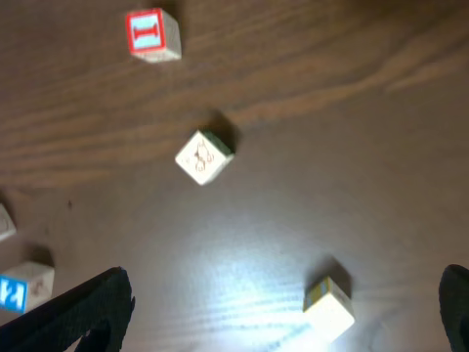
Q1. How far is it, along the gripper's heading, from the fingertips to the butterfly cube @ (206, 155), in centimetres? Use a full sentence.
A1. Ignoring sideways offset, the butterfly cube @ (206, 155) is ahead of the fingertips along the gripper's pointing direction by 15.6 centimetres.

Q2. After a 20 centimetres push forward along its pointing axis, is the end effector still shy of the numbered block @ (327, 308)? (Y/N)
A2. N

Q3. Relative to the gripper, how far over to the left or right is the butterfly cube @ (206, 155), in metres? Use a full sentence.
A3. Measured left/right from the fingertips, the butterfly cube @ (206, 155) sits 0.058 metres to the left.

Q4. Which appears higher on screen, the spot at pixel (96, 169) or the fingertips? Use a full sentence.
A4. In the camera image, the spot at pixel (96, 169) appears higher than the fingertips.

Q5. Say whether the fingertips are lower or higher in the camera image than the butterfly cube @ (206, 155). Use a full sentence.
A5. The fingertips are lower in the camera image.

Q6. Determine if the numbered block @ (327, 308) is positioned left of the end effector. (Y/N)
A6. N

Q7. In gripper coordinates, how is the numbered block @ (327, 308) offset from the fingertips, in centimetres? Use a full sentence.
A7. Move 3.7 centimetres to the right, 12.8 centimetres down and 11.1 centimetres forward.

